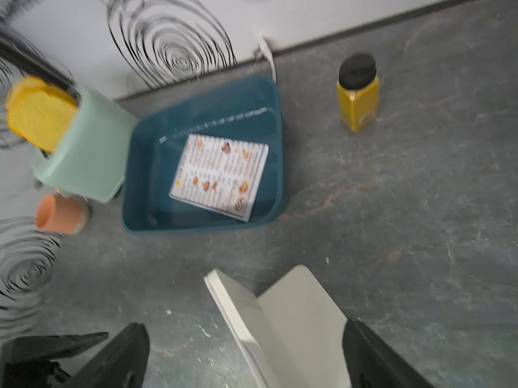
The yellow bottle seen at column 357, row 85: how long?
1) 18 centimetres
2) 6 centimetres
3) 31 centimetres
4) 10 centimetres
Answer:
4) 10 centimetres
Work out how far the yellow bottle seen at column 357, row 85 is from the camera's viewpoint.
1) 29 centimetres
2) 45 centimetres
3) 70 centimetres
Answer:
1) 29 centimetres
